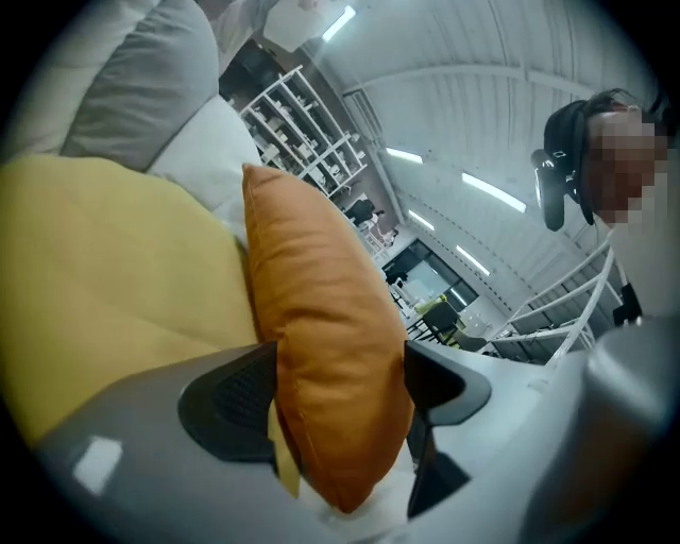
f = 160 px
From the look of it, pixel (334, 143) is 3.44 m from the camera.
Along the camera's viewing axis, pixel (347, 187) is 4.47 m out.
In the comparison between pixel (443, 218) and pixel (471, 186), the closer to the camera is pixel (471, 186).
The distance from pixel (332, 125) to pixel (389, 138) is 1.50 m.
